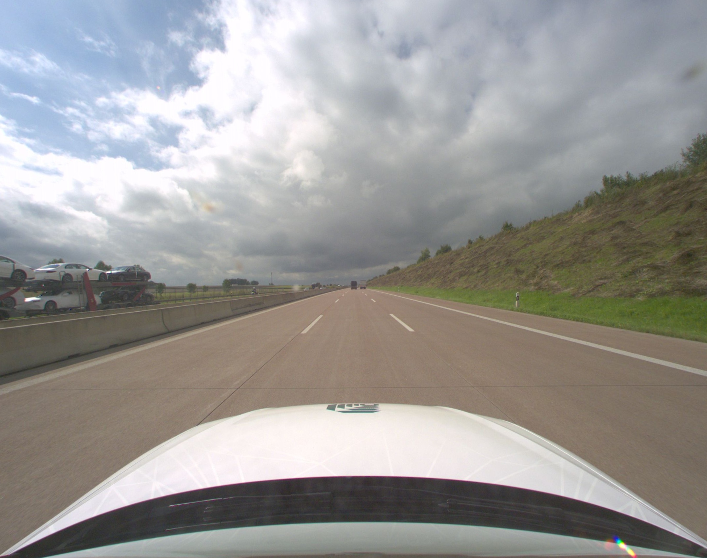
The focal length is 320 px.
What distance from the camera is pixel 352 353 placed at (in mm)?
7110

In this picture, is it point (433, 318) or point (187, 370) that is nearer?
point (187, 370)

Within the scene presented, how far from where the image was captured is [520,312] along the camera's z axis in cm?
1617

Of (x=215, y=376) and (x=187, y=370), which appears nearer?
(x=215, y=376)

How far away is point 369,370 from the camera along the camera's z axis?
571cm

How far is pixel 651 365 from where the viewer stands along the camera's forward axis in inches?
229

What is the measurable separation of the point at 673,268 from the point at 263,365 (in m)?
19.6

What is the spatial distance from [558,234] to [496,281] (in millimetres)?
8537

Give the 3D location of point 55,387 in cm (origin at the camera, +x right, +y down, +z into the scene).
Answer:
(-464, 166, 487)

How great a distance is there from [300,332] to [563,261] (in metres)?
23.6

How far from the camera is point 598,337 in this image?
8.78 metres

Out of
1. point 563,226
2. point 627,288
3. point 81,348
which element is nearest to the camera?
point 81,348

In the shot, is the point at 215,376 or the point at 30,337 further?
the point at 30,337

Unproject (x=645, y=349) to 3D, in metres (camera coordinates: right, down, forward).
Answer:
(6.47, 1.55, 7.18)

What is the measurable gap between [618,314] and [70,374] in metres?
18.6

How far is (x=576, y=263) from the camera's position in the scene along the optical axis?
23763 millimetres

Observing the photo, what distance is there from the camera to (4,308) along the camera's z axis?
16.2 meters

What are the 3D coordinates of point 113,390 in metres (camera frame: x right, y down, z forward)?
(-3.57, 1.64, 4.68)

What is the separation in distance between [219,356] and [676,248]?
22391mm

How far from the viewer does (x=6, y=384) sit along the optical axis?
200 inches

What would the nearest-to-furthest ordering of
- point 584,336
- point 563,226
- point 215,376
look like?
1. point 215,376
2. point 584,336
3. point 563,226

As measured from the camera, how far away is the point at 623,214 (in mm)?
26766

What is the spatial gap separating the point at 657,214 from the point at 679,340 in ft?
64.9
